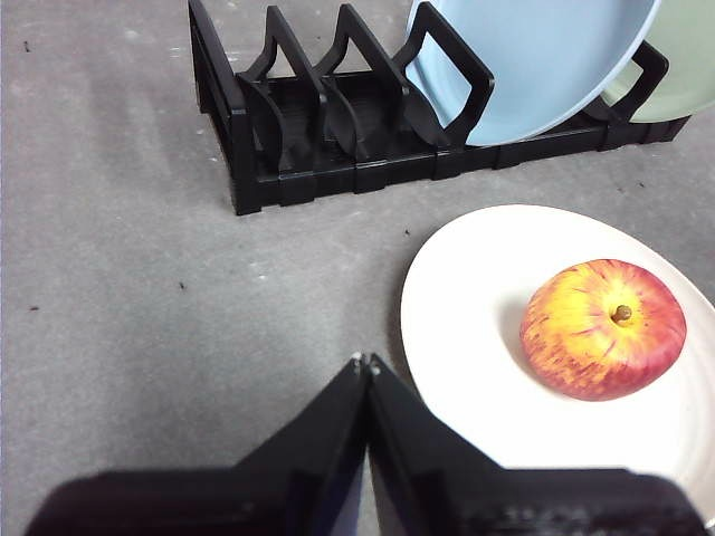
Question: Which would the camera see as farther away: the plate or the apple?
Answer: the plate

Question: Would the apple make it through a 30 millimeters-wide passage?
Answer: no

